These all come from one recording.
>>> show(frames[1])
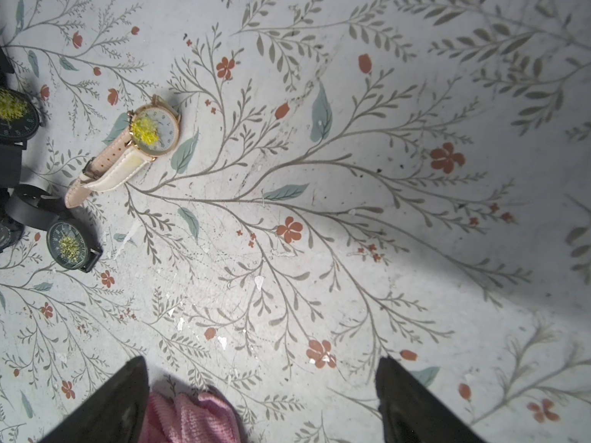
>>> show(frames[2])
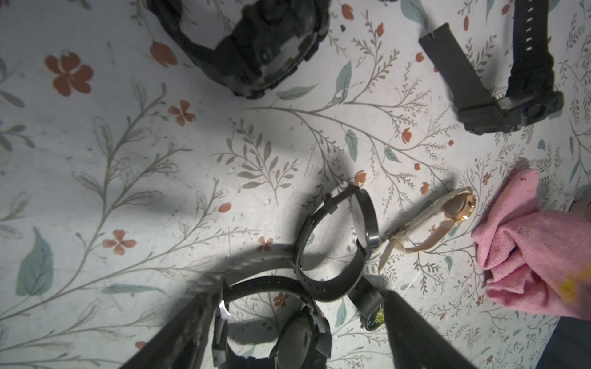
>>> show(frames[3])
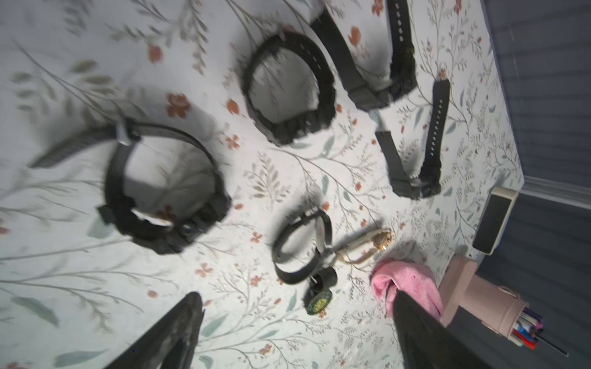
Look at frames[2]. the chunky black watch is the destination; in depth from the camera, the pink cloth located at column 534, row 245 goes closer
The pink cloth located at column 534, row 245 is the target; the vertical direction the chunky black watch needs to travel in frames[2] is up.
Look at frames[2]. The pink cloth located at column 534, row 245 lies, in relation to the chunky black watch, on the right side of it in the image.
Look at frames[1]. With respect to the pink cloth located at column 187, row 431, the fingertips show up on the right side of the frame.
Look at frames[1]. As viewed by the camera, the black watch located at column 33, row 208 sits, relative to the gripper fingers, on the left.
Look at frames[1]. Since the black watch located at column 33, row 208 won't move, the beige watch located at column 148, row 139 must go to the left in the image to meet it.
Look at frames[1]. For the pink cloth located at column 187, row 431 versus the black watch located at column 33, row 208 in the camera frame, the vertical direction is down.
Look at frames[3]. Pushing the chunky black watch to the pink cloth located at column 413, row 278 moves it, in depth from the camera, farther
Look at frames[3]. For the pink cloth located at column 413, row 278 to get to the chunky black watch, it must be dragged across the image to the left.
